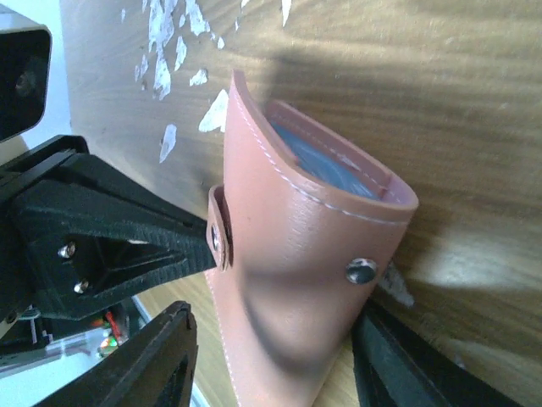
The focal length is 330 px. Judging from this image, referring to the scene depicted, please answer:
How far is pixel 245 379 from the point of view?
0.120 meters

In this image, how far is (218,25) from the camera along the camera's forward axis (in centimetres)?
14.3

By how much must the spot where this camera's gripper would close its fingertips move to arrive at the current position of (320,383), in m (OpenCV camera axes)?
(0.015, 0.023, 0.008)

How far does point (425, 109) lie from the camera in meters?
0.076

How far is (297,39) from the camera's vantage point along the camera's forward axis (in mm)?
106

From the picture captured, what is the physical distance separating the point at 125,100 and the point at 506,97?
0.272 m

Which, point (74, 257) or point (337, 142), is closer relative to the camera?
point (337, 142)

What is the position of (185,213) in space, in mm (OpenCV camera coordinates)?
(-39, 4, 151)

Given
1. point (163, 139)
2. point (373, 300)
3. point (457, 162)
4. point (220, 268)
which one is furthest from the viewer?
point (163, 139)

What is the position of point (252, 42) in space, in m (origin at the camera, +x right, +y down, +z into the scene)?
(-0.007, -0.061, 0.125)

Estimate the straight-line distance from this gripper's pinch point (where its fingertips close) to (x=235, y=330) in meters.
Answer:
0.031

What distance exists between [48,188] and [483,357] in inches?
6.04

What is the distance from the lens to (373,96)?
0.285 ft

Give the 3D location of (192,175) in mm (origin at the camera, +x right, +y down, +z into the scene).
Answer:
(-44, -16, 182)

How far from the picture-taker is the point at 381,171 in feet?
0.260

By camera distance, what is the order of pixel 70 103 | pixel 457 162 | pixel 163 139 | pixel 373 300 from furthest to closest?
1. pixel 70 103
2. pixel 163 139
3. pixel 373 300
4. pixel 457 162

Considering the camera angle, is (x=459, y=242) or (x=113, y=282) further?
(x=113, y=282)

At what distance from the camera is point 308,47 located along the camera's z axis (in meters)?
0.103

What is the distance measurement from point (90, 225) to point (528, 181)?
13.8 centimetres

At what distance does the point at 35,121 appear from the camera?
0.139m

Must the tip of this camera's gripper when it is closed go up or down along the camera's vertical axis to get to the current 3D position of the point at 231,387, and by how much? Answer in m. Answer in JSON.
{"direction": "down", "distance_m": 0.063}

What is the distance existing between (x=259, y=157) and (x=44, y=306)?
0.134 m

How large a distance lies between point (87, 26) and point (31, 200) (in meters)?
0.319

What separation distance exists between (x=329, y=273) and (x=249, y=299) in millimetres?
36

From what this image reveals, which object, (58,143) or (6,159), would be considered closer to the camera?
(6,159)

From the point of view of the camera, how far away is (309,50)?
0.337 feet

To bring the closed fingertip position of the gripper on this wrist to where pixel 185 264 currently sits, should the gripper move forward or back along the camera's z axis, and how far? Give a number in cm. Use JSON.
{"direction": "forward", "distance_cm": 5.2}
